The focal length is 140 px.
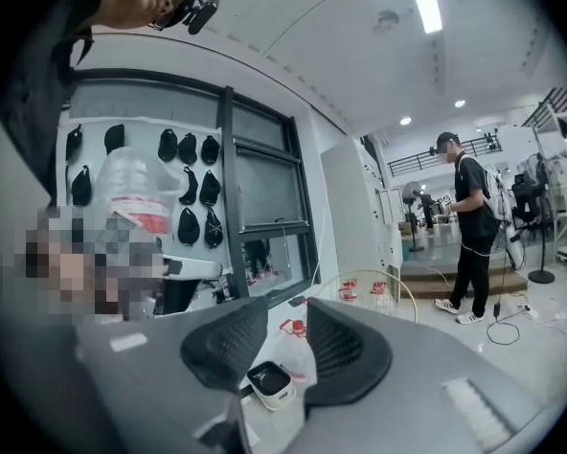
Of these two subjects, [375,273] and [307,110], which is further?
[307,110]

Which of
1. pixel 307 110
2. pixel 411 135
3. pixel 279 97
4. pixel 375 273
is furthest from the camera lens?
pixel 411 135

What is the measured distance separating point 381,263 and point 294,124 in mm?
1960

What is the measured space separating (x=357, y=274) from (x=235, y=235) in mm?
1159

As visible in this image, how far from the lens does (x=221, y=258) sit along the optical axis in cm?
105.0

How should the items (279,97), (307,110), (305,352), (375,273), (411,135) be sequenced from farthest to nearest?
1. (411,135)
2. (307,110)
3. (279,97)
4. (375,273)
5. (305,352)

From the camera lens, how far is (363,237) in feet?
4.002

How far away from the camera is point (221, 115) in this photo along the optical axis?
111.1cm

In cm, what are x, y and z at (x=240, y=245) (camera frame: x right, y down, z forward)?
(-32.1, 14.0, 106.9)

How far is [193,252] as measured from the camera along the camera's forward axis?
3.042 ft

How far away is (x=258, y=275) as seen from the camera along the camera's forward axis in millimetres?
1319

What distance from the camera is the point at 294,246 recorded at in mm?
1689

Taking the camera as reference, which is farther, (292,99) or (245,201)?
(292,99)

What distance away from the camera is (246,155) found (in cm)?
127.2

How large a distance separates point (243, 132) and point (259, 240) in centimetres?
112.8

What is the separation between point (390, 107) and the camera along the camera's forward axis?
166.2 cm

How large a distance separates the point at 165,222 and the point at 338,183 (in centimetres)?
140.2

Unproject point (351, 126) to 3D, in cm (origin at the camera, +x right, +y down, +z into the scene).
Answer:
(122.9, -186.8, 223.2)

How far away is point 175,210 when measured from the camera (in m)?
0.882

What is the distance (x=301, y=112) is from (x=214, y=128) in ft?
3.912

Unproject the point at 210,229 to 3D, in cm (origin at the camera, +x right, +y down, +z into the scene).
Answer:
(-51.8, 1.6, 97.4)

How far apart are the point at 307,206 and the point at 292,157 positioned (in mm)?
598

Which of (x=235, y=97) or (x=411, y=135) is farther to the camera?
(x=411, y=135)
